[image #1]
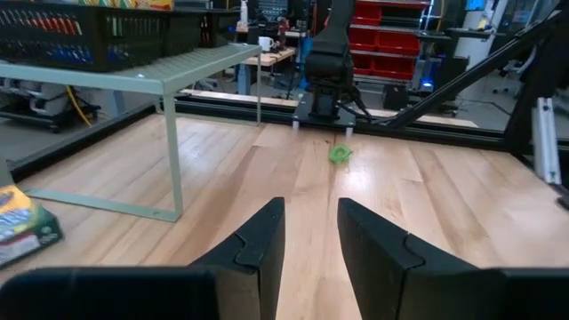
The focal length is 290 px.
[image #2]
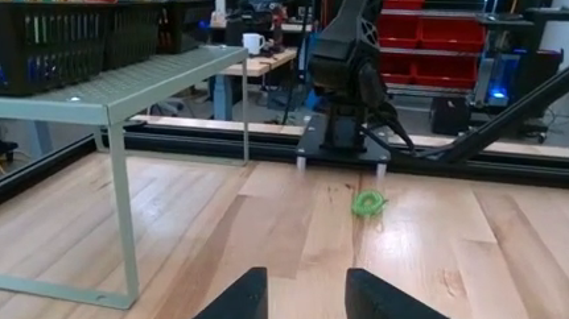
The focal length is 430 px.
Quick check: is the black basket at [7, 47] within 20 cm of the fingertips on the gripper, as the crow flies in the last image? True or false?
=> false
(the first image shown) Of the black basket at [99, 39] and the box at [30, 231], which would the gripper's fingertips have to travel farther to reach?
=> the box
